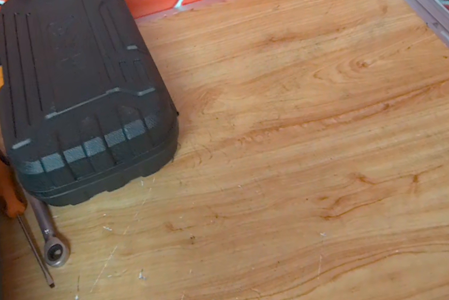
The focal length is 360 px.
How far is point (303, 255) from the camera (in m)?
0.27
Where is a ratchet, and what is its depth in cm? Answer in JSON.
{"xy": [51, 236], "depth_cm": 30.3}
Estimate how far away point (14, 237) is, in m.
0.31
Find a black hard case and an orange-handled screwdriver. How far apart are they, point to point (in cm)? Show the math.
Black hard case: at (79, 90), depth ≈ 30.4 cm
Orange-handled screwdriver: at (4, 185), depth ≈ 32.7 cm
Difference in the image plane ≈ 10.8 cm
Depth difference = 32.7 − 30.4 = 2.3 cm
Distance = √(difference in the image plane² + depth difference²) = √(10.8² + 2.3²) = 11.0 cm
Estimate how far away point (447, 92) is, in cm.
32.8
